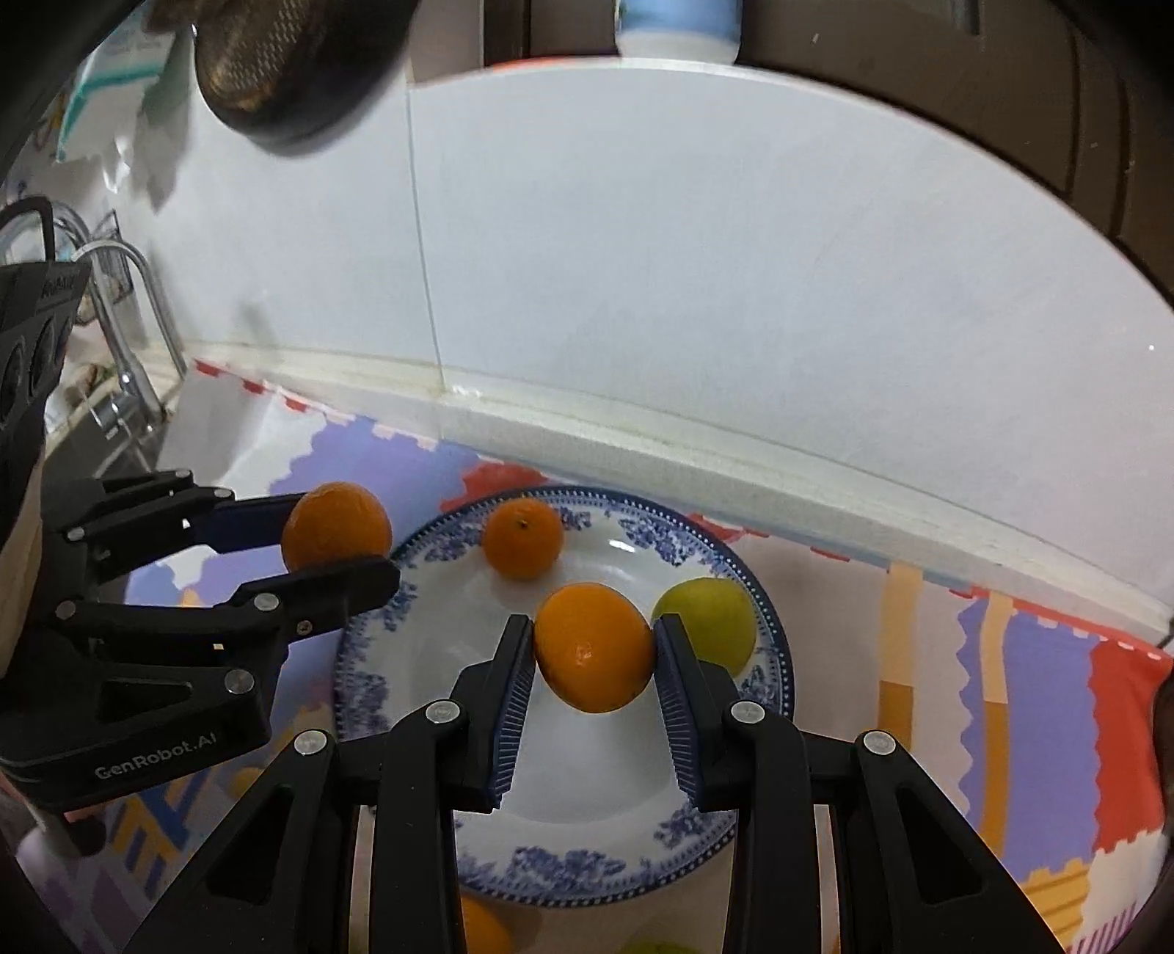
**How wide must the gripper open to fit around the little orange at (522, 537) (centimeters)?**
Close to 4.0 cm.

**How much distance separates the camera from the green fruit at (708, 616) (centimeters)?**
That's 17.6 cm.

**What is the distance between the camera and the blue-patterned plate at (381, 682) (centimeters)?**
That's 18.5 cm.

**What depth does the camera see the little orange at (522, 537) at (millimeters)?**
Around 217 mm.

